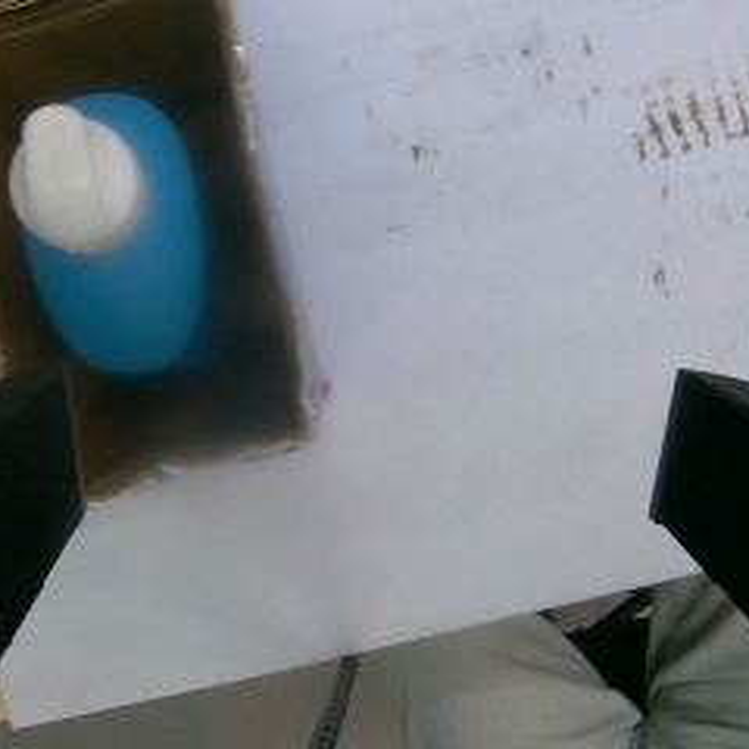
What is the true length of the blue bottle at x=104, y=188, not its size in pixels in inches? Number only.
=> 3.2
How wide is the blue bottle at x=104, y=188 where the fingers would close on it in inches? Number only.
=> 1.9
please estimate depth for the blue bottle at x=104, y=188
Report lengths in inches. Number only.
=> 6.6
